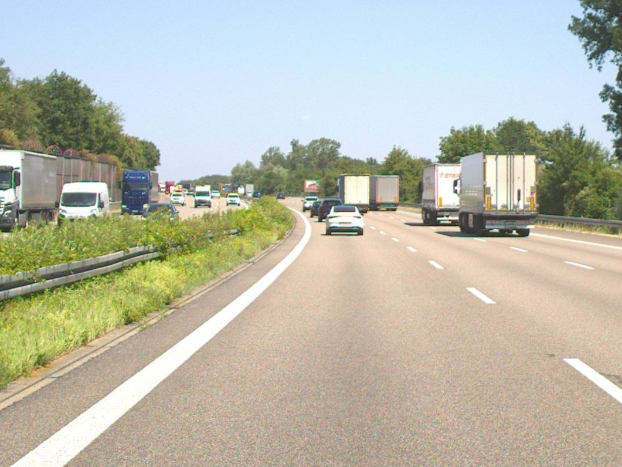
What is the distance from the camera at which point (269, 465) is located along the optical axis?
39.1 feet

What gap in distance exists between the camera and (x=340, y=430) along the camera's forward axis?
44.8 feet

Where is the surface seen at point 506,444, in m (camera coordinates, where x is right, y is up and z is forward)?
(1.26, -1.34, 12.85)

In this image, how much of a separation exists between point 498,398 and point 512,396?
274 mm

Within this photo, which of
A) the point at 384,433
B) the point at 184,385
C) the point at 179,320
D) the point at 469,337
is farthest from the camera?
the point at 179,320

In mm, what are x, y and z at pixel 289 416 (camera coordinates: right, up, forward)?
(-155, -1308, 14443)

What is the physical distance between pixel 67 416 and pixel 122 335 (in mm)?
9171

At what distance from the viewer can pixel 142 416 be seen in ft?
47.8

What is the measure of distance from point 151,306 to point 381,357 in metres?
6.98

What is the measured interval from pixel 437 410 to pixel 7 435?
3383mm

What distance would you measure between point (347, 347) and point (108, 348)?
2559 millimetres

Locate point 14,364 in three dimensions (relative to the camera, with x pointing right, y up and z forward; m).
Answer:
(-2.46, -1.08, 16.77)

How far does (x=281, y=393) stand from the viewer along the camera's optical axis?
16.4m

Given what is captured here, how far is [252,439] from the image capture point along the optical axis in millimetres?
13119

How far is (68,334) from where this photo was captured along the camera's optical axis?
66.3ft

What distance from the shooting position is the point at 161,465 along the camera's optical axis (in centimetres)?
1183

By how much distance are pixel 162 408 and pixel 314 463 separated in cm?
344

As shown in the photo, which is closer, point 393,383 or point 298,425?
point 298,425

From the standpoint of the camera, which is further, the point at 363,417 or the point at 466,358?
the point at 466,358

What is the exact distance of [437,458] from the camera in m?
12.1

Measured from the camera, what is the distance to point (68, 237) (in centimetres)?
2796

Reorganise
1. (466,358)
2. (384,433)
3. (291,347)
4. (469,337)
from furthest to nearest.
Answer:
(469,337) → (291,347) → (466,358) → (384,433)

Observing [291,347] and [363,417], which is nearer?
[363,417]
